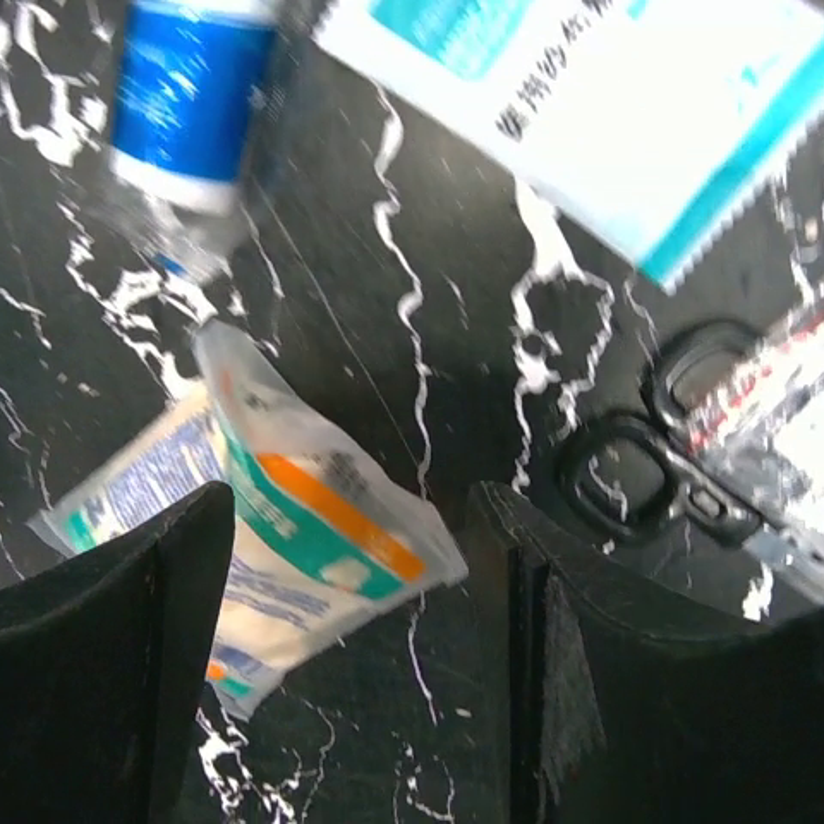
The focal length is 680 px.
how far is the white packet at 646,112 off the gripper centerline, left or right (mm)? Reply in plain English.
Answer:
Roughly 67 millimeters right.
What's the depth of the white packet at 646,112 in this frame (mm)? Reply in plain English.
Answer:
Depth: 147 millimeters.
